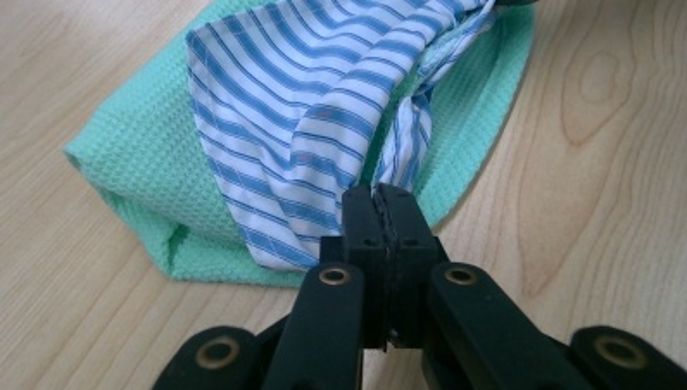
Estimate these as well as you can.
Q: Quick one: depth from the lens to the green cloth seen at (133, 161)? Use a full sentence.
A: The green cloth seen at (133, 161) has a depth from the camera of 12.0cm.
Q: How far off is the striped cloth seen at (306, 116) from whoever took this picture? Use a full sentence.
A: Seen from the camera, the striped cloth seen at (306, 116) lies at a depth of 10.9cm.
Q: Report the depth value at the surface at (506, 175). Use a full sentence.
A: The surface at (506, 175) sits 13.0cm from the camera.
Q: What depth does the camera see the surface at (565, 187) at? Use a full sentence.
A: In camera coordinates, the surface at (565, 187) has a depth of 12.5cm.
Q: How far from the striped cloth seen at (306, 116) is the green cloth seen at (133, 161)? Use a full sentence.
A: The 3D distance between the green cloth seen at (133, 161) and the striped cloth seen at (306, 116) comes to 6.0cm.
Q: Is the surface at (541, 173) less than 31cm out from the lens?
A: yes
